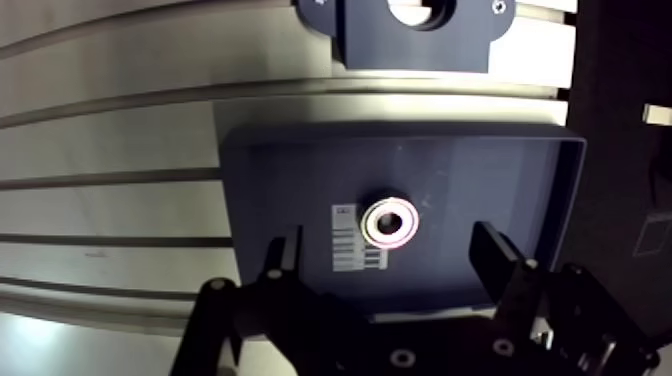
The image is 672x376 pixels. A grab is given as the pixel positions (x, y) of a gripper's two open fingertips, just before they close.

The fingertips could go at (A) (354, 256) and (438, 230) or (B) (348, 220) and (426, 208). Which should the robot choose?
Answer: B

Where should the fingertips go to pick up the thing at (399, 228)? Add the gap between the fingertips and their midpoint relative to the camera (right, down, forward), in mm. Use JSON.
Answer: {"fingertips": [[344, 233], [431, 201]], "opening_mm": 57, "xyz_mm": [40, 16, 231]}

